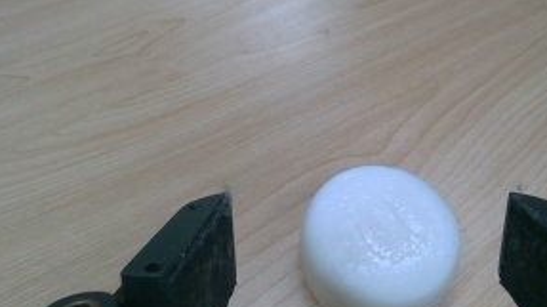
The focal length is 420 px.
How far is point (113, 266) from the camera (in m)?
0.19
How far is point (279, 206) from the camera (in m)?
0.20
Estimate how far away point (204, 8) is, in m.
0.28
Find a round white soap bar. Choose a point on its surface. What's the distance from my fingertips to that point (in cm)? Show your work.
Where the fingertips would meet: at (359, 224), depth ~ 11.4 cm
Round white soap bar: at (382, 239), depth ~ 15.8 cm
Forward = object depth - fingertip depth = 15.8 - 11.4 = 4.4 cm
Right of the fingertips ~ 1.2 cm
Down from the fingertips ~ 0.9 cm
Distance = sqrt(forward**2 + right**2 + down**2) = sqrt(4.4**2 + 1.2**2 + 0.9**2) = 4.6 cm
